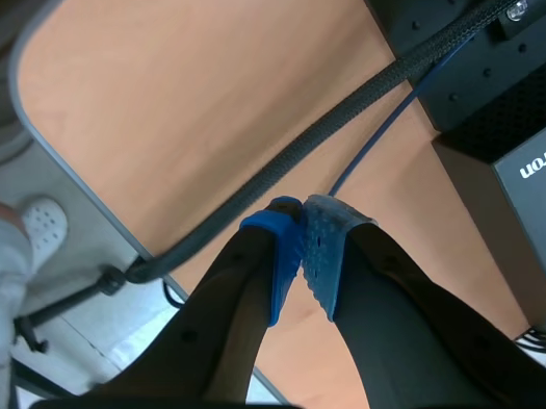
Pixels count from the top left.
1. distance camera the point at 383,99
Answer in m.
Approximately 0.299 metres
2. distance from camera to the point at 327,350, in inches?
Approximately 14.3 inches
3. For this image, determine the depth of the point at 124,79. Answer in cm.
Approximately 27.4 centimetres
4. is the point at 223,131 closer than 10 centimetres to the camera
Nope
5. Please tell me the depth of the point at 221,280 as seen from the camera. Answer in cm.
Approximately 8.2 centimetres
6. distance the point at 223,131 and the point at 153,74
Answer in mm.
Approximately 61 millimetres
